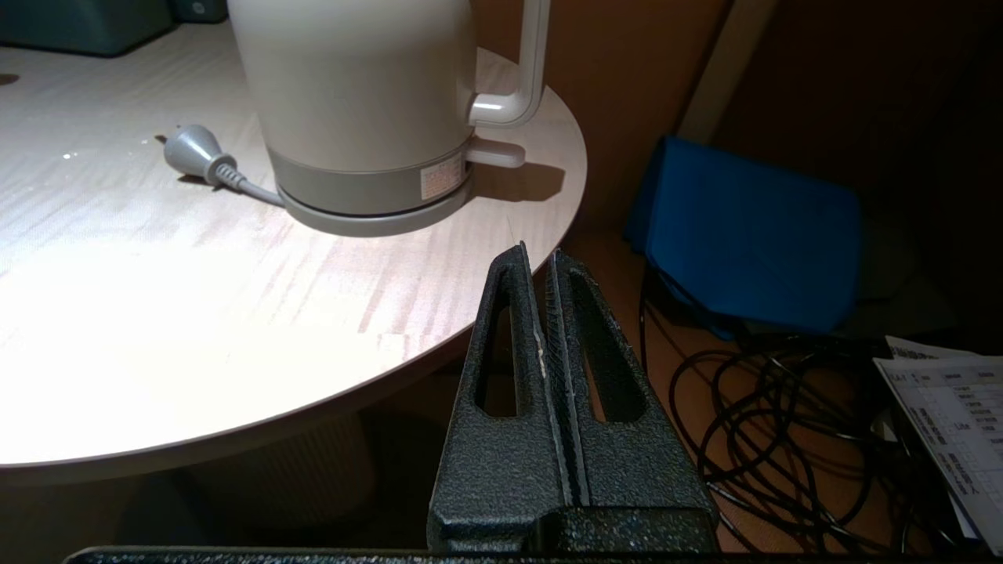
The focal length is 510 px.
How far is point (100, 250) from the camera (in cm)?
31.3
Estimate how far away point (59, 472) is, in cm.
21.8
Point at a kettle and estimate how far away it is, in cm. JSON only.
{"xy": [360, 65], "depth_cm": 25.4}
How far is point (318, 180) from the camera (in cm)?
30.2
